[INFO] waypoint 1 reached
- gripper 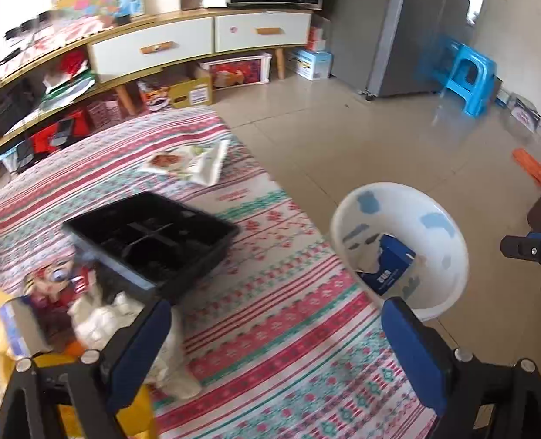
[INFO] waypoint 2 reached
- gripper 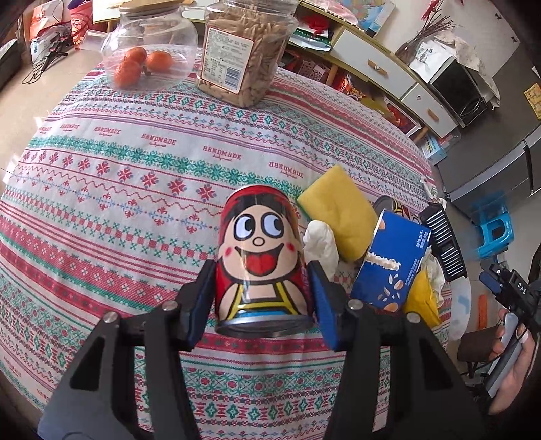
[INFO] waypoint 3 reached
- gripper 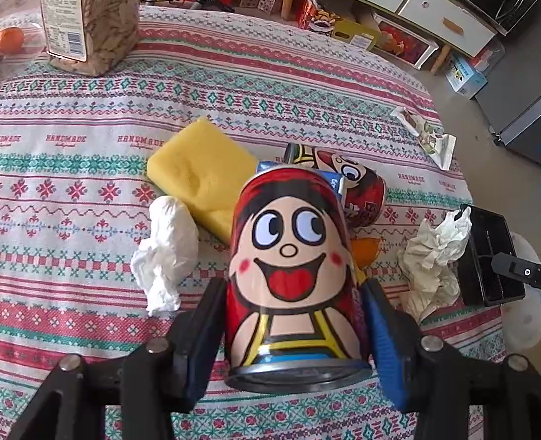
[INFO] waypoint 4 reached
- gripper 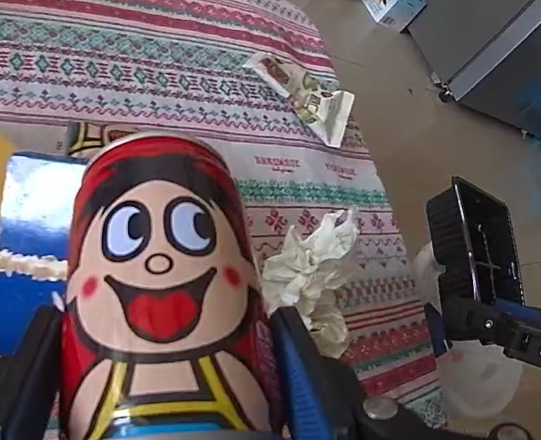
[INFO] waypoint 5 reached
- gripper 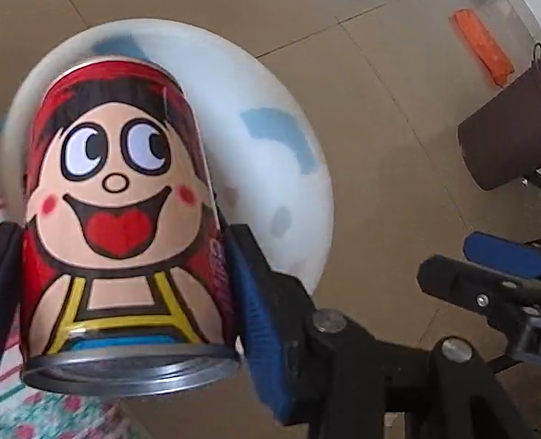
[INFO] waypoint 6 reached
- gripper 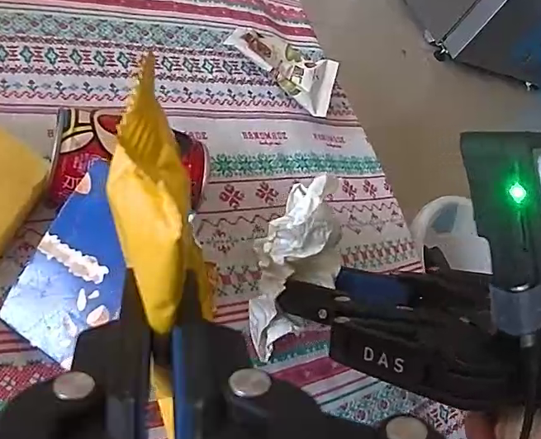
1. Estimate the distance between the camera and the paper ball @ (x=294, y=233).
26.7 centimetres
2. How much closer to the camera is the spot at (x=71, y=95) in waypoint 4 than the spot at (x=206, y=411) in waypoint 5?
24.2 centimetres
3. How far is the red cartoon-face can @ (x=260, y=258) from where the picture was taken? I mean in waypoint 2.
9.3 centimetres
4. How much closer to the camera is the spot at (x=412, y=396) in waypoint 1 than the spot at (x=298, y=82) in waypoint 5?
62.5 centimetres
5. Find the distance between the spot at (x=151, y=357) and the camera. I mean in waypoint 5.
8.4 centimetres
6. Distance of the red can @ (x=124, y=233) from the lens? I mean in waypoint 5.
9.0 centimetres
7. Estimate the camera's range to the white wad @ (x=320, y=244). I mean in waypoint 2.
16.7 centimetres
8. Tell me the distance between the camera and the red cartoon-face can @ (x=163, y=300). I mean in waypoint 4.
9.0 centimetres
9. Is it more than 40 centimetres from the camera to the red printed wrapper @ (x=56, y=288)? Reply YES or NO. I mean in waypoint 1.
NO
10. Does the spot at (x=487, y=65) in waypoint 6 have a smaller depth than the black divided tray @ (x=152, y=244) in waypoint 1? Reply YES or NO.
NO
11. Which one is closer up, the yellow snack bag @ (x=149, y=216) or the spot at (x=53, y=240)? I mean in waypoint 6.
the yellow snack bag @ (x=149, y=216)
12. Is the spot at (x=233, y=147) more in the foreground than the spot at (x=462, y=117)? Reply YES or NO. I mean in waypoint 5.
YES
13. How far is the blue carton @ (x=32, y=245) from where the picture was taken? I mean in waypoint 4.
17.7 centimetres
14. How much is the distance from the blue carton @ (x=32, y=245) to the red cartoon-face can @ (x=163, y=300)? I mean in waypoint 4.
11.6 centimetres
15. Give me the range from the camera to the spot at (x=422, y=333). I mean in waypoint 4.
36.6 centimetres
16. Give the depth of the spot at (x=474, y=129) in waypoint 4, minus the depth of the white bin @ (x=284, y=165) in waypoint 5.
117.6 centimetres
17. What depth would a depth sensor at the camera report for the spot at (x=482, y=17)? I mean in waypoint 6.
127.2 centimetres
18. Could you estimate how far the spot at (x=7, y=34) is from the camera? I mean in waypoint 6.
29.5 centimetres
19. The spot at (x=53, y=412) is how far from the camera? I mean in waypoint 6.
7.1 centimetres
